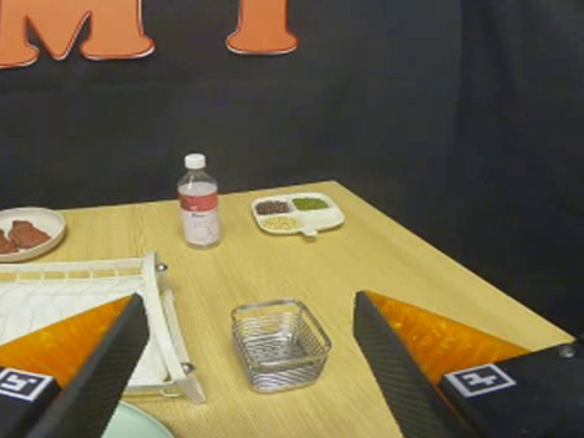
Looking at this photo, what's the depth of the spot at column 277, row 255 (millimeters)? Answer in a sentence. It's about 672 millimeters away.
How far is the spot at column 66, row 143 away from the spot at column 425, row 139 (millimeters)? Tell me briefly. About 870 millimeters apart.
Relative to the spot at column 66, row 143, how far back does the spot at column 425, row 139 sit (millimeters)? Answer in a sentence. It's 287 millimeters farther away.
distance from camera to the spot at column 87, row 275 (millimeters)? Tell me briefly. Roughly 560 millimeters from the viewpoint.
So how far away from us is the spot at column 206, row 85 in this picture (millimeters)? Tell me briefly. Estimated at 780 millimeters.
